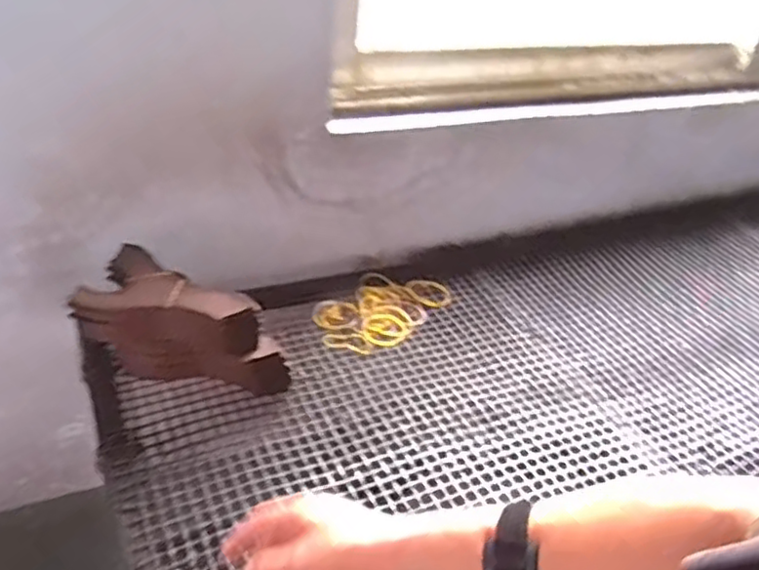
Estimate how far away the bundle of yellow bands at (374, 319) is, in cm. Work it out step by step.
Edge pixels: (327, 347), (436, 281)
Real span ≈ 20.6 cm
Span in pixels = √((436 - 327)² + (347 - 281)²) = 127 px
Focal length ≈ 670 px
Distance from the camera = focal length · real span / span in pixels = 670 · 20.6 / 127 = 108.7 cm
